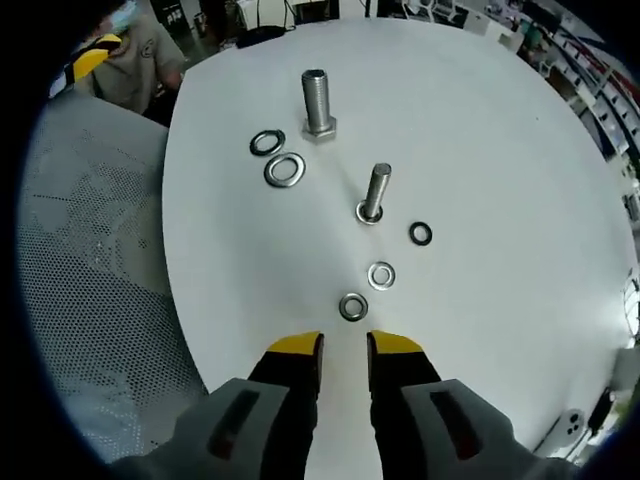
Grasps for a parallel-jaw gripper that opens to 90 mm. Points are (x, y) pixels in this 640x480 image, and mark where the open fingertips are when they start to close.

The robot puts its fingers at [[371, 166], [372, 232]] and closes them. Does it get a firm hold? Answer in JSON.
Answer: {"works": true}

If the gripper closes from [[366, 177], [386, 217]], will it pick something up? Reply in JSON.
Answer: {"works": true}

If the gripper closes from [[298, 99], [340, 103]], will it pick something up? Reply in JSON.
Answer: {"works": true}

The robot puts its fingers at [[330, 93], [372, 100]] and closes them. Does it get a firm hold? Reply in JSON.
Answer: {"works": false, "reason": "finger_hits_object"}

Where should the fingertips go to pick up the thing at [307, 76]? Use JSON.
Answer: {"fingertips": [[282, 103], [354, 104]]}

